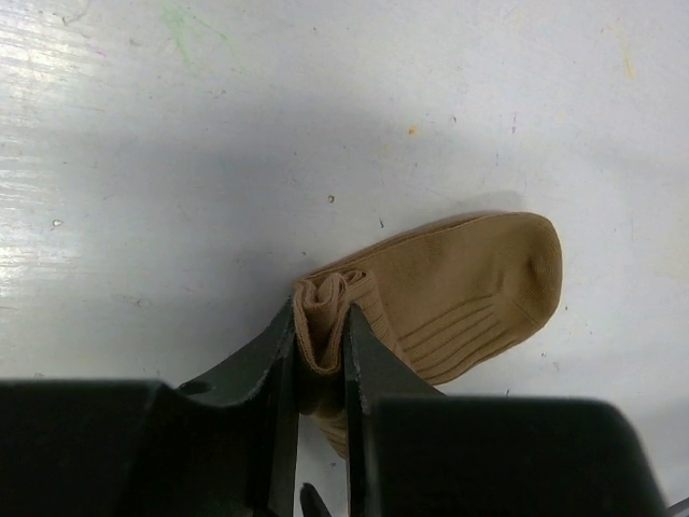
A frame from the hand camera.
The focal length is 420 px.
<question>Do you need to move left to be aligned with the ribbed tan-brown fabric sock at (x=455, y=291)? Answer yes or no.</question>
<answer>No</answer>
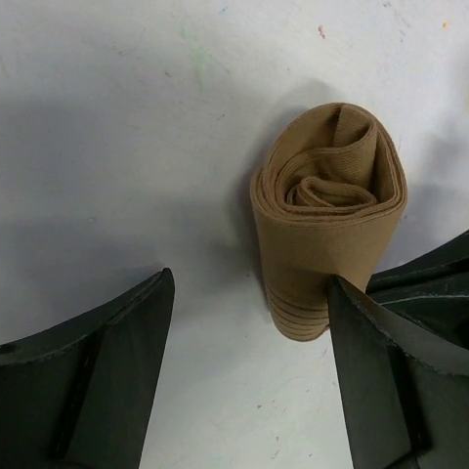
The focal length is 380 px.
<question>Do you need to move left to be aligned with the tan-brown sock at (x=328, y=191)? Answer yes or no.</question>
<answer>No</answer>
